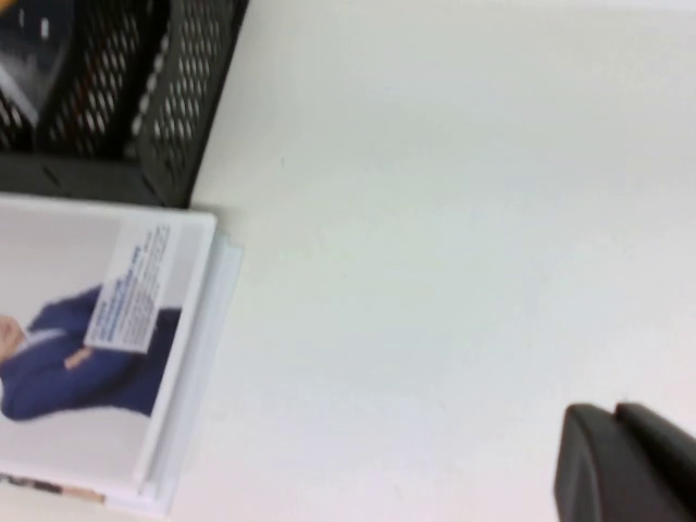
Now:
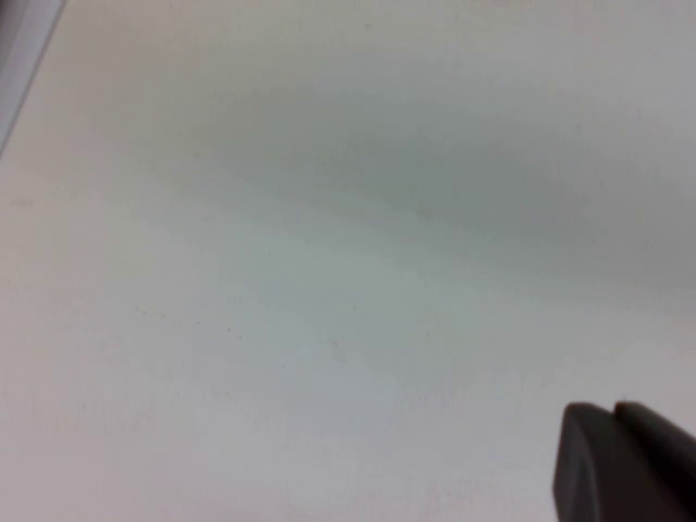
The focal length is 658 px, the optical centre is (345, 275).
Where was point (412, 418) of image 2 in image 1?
out of view
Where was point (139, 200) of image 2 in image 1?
[285, 407]
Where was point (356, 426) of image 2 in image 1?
out of view
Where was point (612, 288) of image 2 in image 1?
hidden
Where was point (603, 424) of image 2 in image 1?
on the gripper
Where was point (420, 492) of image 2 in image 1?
out of view
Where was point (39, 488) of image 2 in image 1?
out of view
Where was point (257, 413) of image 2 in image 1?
out of view
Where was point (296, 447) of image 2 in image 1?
out of view
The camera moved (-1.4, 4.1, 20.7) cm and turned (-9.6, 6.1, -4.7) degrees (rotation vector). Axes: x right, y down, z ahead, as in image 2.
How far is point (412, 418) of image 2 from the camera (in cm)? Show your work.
Same point in image 1: out of view, so can't triangulate
Depth by eye ~ 25.9 cm
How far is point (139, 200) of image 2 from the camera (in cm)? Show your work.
Same point in image 1: (285, 407)
Lens distortion: small
With the camera's turn undone = (285, 407) rotated by (9.6, -6.1, 4.7) degrees = (209, 288)
Shift in y = 288 - 200 = 88 px
Pixels from centre = 288 - 275 = 13 px
Depth = (focal length * move down - pixels from centre * move ahead) / shift = (658 * 4.1 - 13 * 20.7) / 88 = (2697.8 - 269.1) / 88 = 2428.7 / 88 = 27.6 cm
